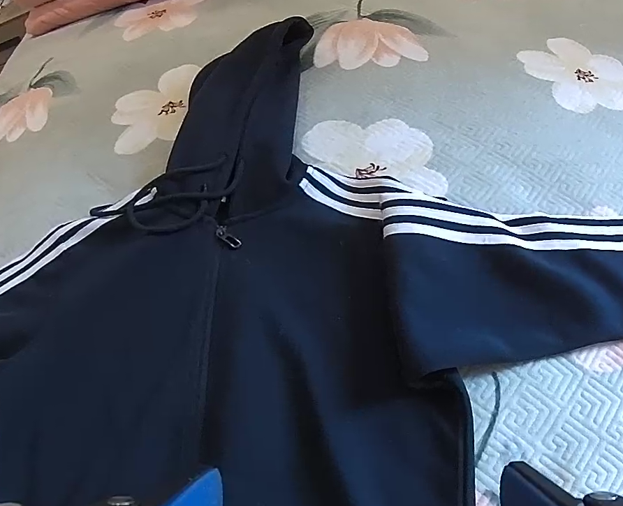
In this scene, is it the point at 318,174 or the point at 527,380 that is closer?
the point at 527,380

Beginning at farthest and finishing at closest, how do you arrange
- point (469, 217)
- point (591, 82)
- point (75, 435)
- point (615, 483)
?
point (591, 82) > point (469, 217) > point (75, 435) > point (615, 483)

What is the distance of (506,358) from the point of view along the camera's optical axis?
47.0cm

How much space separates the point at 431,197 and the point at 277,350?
0.835 ft

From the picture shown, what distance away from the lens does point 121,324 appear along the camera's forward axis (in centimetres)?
55.0

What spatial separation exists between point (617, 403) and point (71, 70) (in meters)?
1.04

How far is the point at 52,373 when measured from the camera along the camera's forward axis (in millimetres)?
523

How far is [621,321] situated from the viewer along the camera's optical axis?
48.0cm

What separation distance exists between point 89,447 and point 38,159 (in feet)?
1.66

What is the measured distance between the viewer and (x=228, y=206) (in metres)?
0.62

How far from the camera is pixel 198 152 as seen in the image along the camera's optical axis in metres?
0.65

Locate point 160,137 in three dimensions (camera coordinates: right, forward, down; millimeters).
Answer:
(-223, 734, -176)

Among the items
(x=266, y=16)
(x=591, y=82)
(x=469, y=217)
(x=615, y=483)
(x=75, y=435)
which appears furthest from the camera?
(x=266, y=16)

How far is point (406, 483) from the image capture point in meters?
0.42

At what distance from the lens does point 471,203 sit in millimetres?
592

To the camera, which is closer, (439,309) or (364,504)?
(364,504)

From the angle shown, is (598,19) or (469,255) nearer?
(469,255)

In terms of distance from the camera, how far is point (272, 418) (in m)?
0.47

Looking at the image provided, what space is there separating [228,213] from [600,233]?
44.3 cm

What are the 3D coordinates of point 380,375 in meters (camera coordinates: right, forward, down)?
(0.067, 0.486, 0.118)

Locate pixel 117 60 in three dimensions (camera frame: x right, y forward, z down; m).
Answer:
(-0.367, 0.887, -0.374)

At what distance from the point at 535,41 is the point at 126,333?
773 mm

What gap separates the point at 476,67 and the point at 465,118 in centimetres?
13.1
